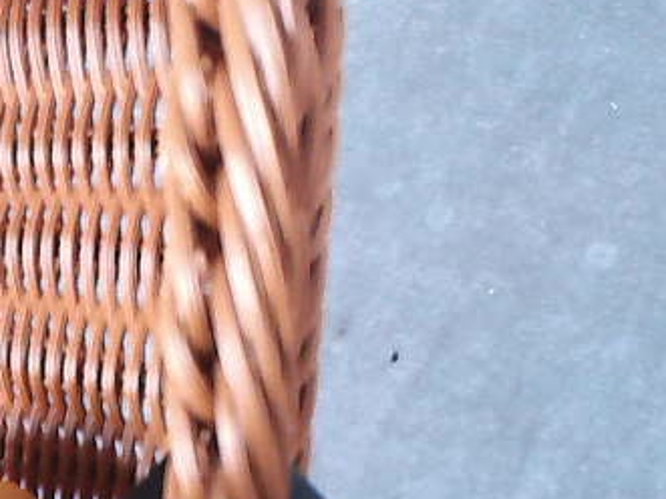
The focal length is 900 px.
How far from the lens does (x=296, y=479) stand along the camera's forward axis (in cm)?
10.8

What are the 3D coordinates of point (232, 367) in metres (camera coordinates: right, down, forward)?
(-0.010, 0.012, 0.091)

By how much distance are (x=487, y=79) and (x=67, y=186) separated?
0.242 m

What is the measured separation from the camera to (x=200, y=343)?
0.301ft

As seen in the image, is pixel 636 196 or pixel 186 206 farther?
pixel 636 196

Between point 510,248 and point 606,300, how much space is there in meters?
0.040

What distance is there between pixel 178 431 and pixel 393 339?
0.272 metres

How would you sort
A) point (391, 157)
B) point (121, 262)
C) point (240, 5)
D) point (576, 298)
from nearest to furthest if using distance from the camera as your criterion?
1. point (240, 5)
2. point (121, 262)
3. point (576, 298)
4. point (391, 157)

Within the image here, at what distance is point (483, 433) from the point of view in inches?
13.48

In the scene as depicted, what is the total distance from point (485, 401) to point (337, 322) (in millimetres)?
65

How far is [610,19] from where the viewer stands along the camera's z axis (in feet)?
1.219

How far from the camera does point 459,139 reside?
0.375m

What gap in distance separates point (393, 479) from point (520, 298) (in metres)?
0.084

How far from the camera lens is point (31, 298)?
0.562 ft

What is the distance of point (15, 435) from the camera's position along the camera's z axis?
6.62 inches

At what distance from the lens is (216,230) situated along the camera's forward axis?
0.093 m

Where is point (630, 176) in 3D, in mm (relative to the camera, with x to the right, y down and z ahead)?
(110, -27, 354)

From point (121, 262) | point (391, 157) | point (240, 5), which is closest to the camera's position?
point (240, 5)

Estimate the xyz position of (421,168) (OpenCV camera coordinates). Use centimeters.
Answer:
(3.5, -3.3, 37.6)

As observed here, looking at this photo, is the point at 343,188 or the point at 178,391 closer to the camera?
the point at 178,391

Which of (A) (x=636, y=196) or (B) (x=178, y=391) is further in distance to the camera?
(A) (x=636, y=196)

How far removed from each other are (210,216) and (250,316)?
1.1 cm

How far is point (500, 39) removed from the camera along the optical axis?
0.381 meters
